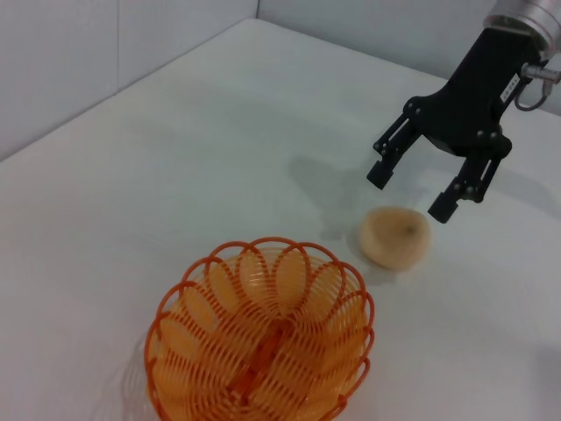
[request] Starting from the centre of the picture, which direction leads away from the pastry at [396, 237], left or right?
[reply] left
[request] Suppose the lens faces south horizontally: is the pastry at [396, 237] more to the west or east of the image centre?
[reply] west
